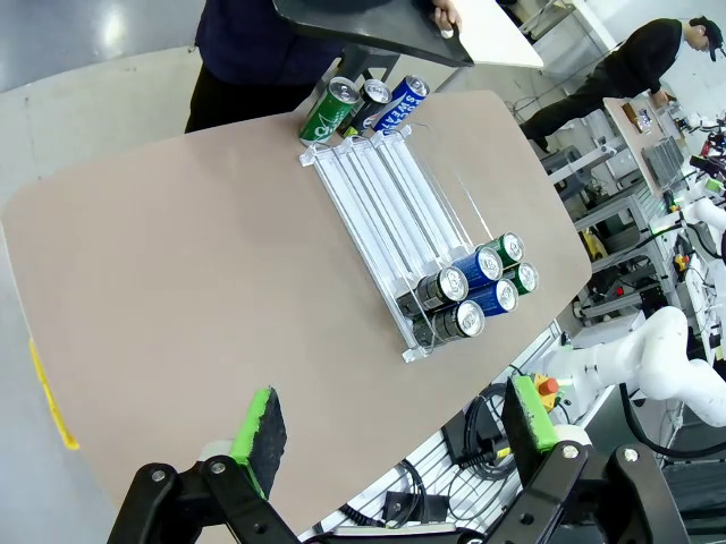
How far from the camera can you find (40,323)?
1.304ft

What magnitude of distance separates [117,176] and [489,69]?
10.248ft

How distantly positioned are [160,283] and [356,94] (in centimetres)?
40.0

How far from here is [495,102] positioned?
1.026 m

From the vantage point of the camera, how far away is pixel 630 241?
7.722ft

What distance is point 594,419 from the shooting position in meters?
1.012

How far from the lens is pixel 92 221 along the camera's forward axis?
1.518 feet

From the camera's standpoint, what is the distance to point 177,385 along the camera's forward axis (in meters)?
0.475

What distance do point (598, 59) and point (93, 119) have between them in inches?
161.85

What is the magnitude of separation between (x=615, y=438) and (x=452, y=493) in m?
0.603

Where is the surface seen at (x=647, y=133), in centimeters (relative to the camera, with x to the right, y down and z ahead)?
(169.5, -97.1, 197.6)

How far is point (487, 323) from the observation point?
769mm

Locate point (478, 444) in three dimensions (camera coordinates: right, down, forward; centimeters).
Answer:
(24.1, 34.3, 85.2)

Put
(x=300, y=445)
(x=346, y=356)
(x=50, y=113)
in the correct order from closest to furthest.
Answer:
(x=300, y=445)
(x=346, y=356)
(x=50, y=113)

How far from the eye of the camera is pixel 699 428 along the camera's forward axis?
8.817 feet

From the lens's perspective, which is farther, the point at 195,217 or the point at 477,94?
the point at 477,94

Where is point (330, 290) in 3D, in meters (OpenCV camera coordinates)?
(-0.060, -0.002, 0.621)

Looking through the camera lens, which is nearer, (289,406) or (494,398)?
(289,406)

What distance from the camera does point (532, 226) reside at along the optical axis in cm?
93.7

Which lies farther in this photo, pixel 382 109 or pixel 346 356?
pixel 382 109

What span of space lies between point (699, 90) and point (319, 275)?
13.568ft

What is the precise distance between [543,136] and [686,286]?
141.4 cm

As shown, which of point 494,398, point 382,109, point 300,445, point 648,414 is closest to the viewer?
point 300,445
